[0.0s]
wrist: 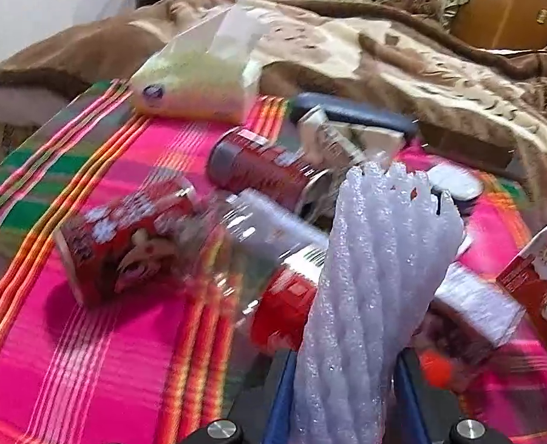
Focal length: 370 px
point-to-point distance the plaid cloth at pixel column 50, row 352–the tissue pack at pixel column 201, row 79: 300 mm
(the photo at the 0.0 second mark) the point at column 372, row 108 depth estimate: 423 mm
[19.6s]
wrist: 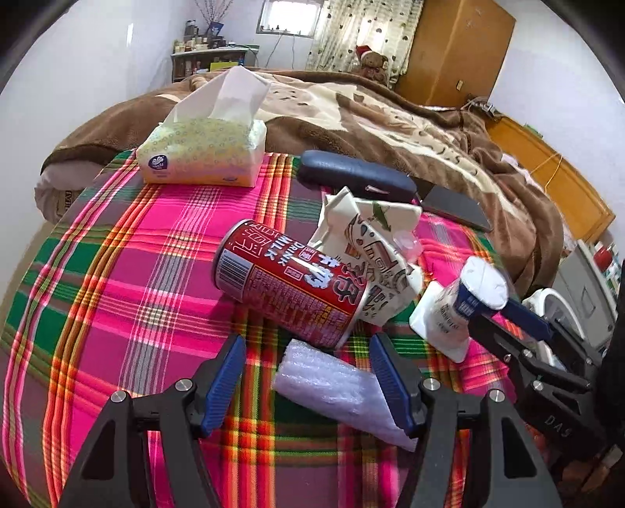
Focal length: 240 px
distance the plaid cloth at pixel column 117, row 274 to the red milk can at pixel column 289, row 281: 144 mm
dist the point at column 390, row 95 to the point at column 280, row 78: 629 mm
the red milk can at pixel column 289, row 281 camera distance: 121 mm
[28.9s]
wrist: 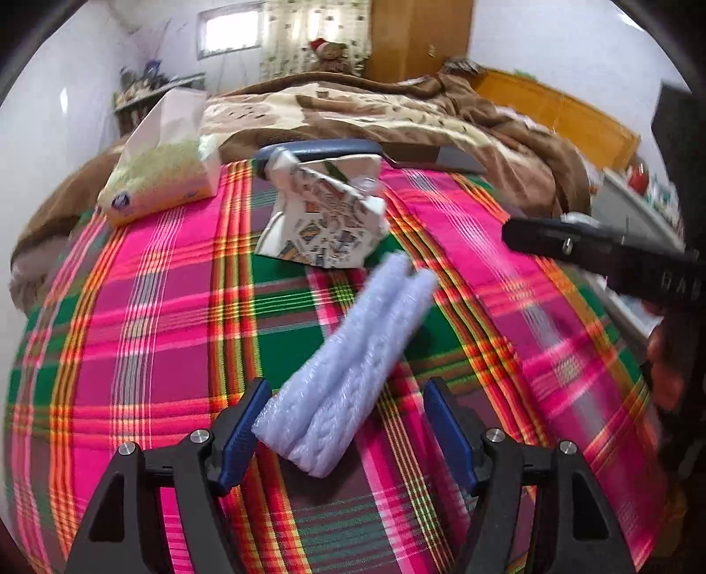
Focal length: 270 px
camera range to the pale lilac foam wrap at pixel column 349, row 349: 108 mm
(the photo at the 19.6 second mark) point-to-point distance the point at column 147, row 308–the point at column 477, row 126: 1747 mm
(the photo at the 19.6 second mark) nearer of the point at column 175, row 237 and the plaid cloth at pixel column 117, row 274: The plaid cloth at pixel column 117, row 274
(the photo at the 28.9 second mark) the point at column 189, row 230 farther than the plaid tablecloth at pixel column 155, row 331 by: 64 mm
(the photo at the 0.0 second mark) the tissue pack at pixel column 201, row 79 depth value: 375 mm
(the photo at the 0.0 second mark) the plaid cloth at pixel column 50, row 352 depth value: 174 mm
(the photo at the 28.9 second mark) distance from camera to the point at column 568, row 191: 566 mm
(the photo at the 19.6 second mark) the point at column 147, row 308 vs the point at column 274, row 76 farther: The point at column 274, row 76
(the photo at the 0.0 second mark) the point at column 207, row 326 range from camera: 204 mm
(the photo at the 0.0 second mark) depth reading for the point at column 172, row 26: 779 mm
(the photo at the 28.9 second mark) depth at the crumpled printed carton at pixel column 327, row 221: 175 mm
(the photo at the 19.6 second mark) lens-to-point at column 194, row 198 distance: 213 mm
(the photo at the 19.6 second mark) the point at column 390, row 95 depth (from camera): 1055 mm
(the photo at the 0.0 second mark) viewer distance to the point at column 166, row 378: 176 mm
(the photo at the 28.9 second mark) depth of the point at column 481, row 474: 61 mm
